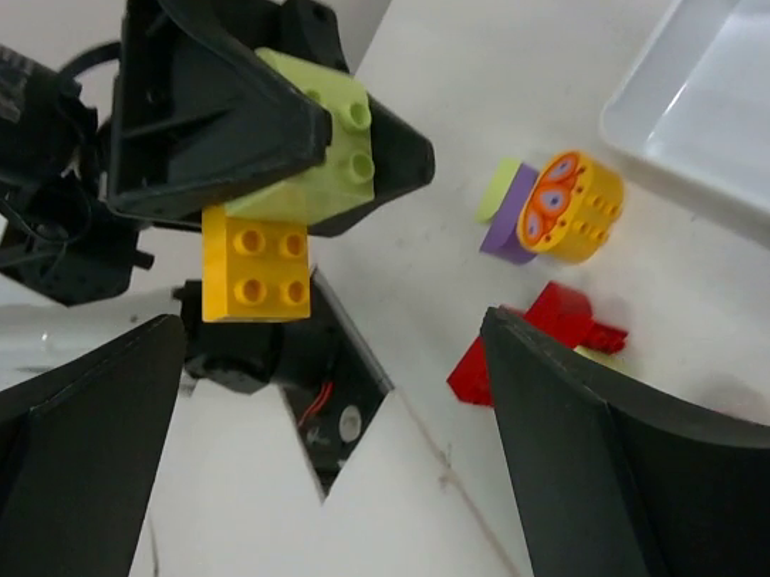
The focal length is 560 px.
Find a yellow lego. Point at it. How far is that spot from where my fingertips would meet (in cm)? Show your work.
Where the fingertips would meet: pixel (332, 322), depth: about 14.9 cm
Yellow lego: pixel (257, 263), depth: about 18.2 cm
Forward = object depth - fingertip depth = 18.2 - 14.9 = 3.3 cm
Right of the fingertips: about -2.5 cm
Down from the fingertips: about -1.5 cm
Distance = sqrt(forward^2 + right^2 + down^2) = sqrt(3.3^2 + (-2.5)^2 + (-1.5)^2) = 4.4 cm
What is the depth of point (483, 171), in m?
0.431
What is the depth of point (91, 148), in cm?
26.0
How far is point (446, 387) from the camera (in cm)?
39.9
